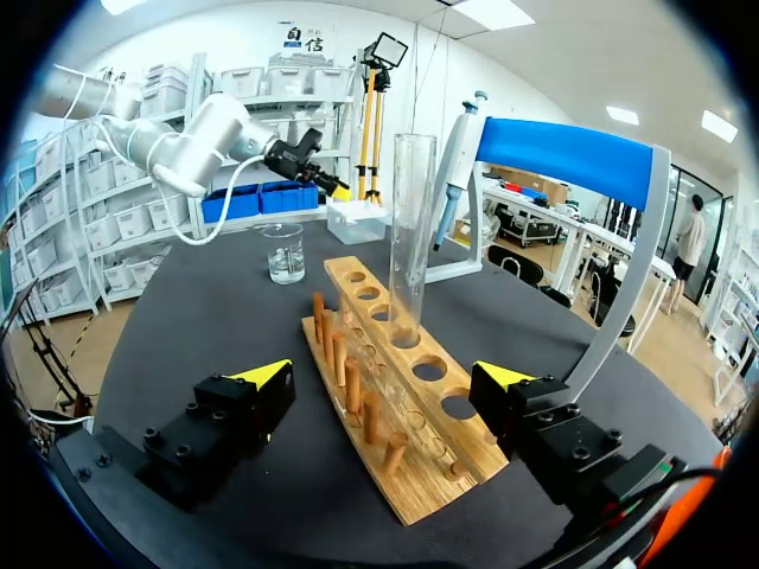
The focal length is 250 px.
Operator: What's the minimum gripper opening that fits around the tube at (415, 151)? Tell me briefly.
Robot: I'd say 1.9 cm.
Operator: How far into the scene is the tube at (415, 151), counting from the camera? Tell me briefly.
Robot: Close to 10.3 cm.
